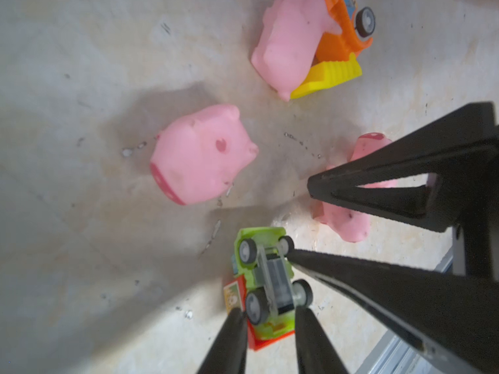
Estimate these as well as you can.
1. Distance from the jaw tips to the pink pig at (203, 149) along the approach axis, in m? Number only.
0.015
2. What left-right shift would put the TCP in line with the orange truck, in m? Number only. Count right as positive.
0.049
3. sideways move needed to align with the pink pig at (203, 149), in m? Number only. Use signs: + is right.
-0.021
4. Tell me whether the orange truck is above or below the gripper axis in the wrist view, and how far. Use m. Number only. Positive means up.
0.107
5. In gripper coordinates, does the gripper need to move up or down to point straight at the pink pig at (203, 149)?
up
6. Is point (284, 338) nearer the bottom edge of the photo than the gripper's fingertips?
yes
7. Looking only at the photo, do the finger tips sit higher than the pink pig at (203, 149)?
no
